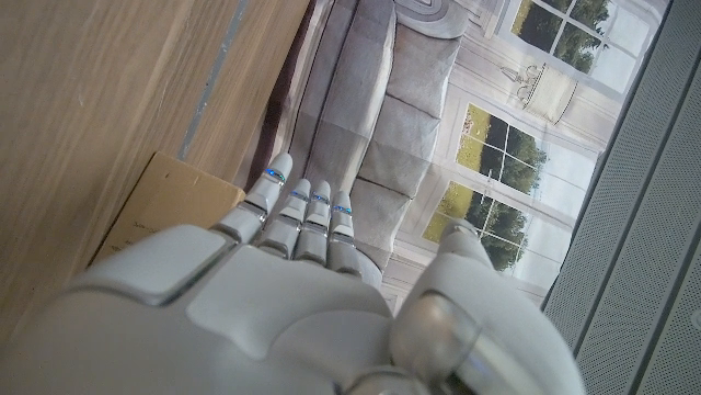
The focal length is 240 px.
1. Depth estimate for the surface at (486, 137), please. (in cm)
~61.9 cm
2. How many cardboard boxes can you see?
One.
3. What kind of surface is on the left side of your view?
It is a brown surface with a wood-grain look.
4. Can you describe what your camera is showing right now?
My pale grey robotic hand reaches into view, with small blue marks near the fingertips. Beyond it are a brown cardboard box, a wood-grain surface and what looks like a printed picture of a room with a grey sofa and windows. A grey panel covered in tiny holes runs along the right side, and the whole view is tilted.
